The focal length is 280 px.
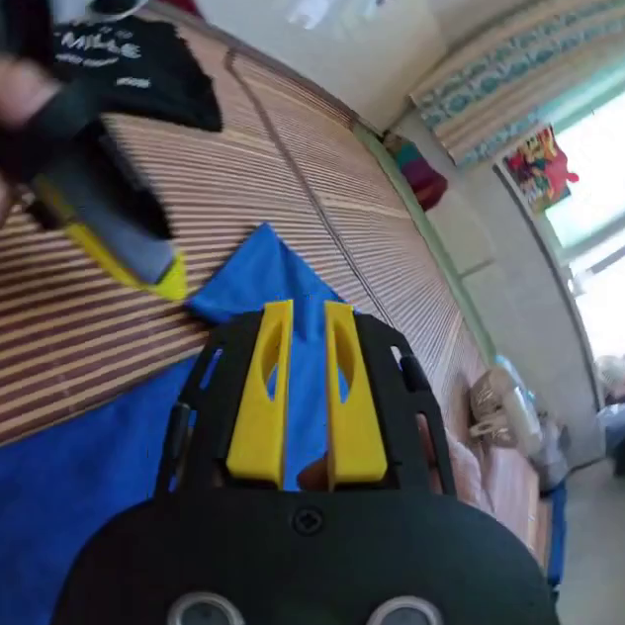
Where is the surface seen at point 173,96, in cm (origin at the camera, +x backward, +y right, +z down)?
(-44.9, -30.3, -47.0)

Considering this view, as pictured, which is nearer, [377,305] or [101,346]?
[101,346]

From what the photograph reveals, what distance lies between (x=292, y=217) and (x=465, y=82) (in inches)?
74.31

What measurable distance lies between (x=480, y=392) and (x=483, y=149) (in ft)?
5.081

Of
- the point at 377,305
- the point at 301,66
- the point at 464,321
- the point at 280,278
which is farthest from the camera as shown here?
the point at 464,321

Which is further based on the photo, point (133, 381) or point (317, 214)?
point (317, 214)

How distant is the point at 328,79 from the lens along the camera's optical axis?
3.714 feet

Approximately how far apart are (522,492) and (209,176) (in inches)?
75.67

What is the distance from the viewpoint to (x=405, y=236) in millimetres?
1225

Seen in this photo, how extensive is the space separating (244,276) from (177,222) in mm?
131

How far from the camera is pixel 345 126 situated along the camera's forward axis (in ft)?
4.587

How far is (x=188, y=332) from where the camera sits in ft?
1.007

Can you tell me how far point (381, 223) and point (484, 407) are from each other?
2.664 feet

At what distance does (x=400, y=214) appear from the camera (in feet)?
4.359

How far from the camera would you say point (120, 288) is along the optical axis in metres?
0.271

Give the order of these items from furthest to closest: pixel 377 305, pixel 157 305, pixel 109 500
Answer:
pixel 377 305 > pixel 157 305 > pixel 109 500

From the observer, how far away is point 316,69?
3.393 ft

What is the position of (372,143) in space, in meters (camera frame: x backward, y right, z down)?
(-1.632, 0.404, -1.124)

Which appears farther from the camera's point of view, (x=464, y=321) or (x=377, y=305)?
(x=464, y=321)

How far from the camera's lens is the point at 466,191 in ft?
5.615

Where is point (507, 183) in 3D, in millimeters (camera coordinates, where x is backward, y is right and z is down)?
(-1534, 1371, -892)

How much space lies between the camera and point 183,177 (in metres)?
0.415

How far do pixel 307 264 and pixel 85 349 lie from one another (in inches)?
15.44
